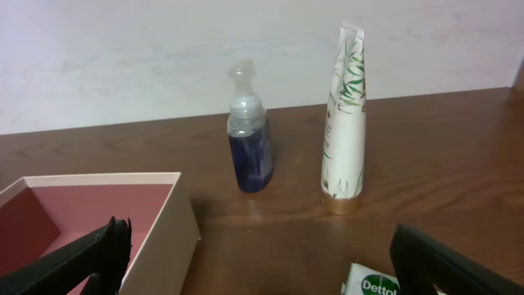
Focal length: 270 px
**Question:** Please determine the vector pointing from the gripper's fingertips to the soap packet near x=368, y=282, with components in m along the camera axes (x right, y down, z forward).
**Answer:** (0.090, 0.076, 0.121)

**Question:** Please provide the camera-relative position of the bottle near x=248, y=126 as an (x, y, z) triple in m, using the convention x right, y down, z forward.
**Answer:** (-0.014, -0.024, 0.326)

